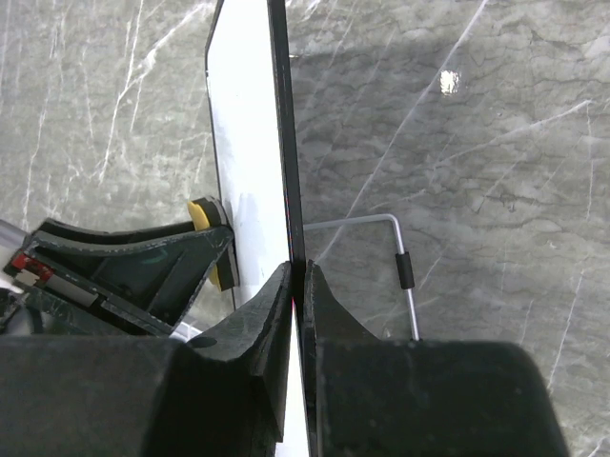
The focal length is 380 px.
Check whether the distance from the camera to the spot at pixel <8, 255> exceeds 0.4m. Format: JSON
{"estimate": false}
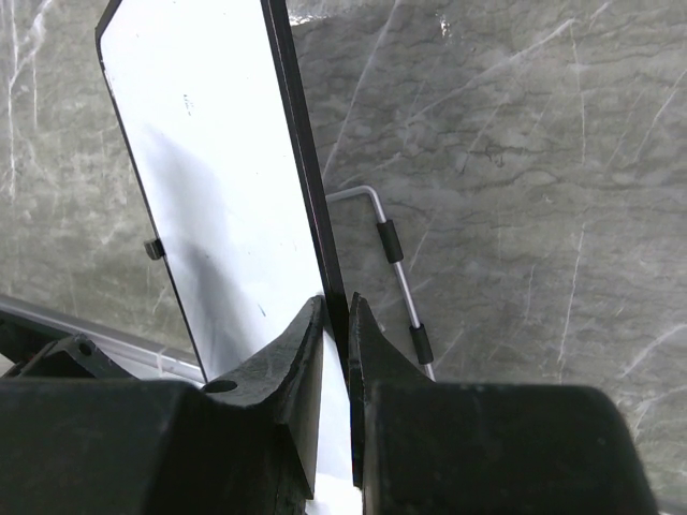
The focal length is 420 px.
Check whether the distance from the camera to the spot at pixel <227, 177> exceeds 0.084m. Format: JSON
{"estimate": true}
